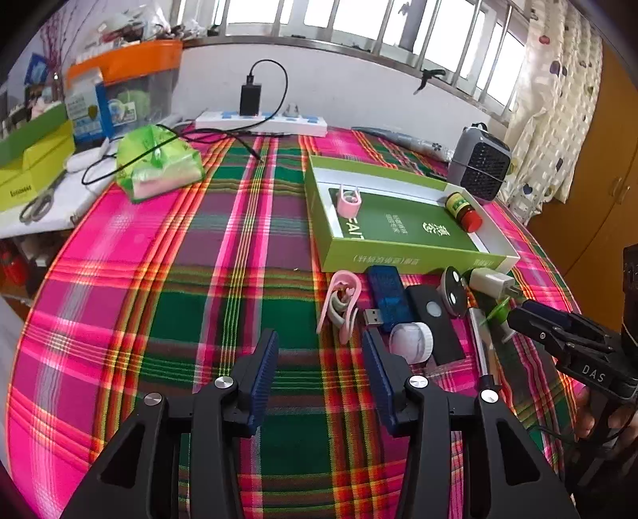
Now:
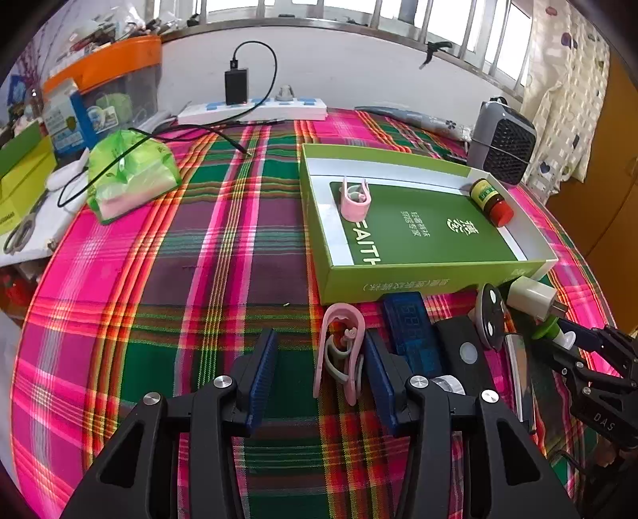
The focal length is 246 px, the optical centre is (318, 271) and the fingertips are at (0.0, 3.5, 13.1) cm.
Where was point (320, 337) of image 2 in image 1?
[325, 294]
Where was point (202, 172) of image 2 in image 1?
[223, 171]
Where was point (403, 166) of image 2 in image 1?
[390, 180]
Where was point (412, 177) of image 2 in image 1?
[397, 189]
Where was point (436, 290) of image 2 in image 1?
[409, 268]
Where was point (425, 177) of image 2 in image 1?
[408, 189]
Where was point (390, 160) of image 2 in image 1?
[379, 174]
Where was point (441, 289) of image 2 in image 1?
[414, 268]
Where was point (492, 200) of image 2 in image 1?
[464, 209]
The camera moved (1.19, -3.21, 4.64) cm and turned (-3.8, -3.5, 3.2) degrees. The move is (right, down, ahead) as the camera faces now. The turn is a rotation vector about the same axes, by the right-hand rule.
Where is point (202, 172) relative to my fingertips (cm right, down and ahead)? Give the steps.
In image 1: (223, 171)
Lens distortion: significant, but it mostly cancels in the depth
With the camera's turn undone = (223, 171) rotated by (3.8, 3.5, -3.2) degrees = (232, 159)
Disparity in x = 232 − 202 = 30 px
Pixels from centre = 232 − 318 = -86 px
Depth = (focal length × move right − pixels from centre × move ahead) ÷ disparity = (246 × 1.19 − (-86) × 4.64) ÷ 30 = (292.74 − (-399.04)) ÷ 30 = 691.78 ÷ 30 = 23.1 cm
Right of the camera ≈ -12.5 cm
Down from the camera ≈ -10.7 cm
Offset = (right, down, depth) − fingertips = (-12.5, -10.7, 23.1) − (0.0, 3.5, 13.1) = (-12.5, -14.2, 10.0) cm
Between the fingers? no
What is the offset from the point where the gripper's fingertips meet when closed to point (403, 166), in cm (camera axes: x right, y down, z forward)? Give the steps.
In image 1: (390, 180)
Lens distortion: too large to triangulate
Depth by eye ≈ 22.9 cm
Right of the camera ≈ 8.9 cm
Down from the camera ≈ -10.9 cm
Offset = (right, down, depth) − fingertips = (8.9, -10.9, 22.9) − (0.0, 3.5, 13.1) = (8.9, -14.4, 9.8) cm
Between the fingers? no
